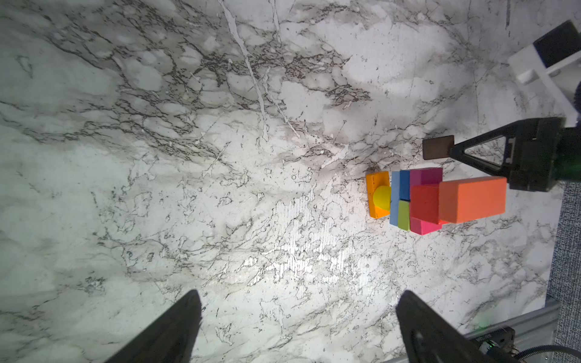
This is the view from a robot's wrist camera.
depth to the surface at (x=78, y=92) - 178 mm
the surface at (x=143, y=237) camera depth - 205 mm
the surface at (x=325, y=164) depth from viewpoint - 263 mm
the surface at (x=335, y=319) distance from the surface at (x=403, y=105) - 305 mm
